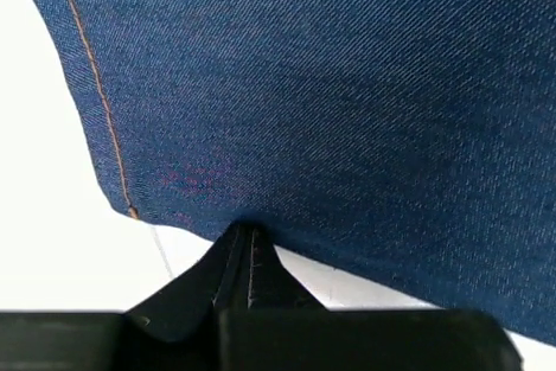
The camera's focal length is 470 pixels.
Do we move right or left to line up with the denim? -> right
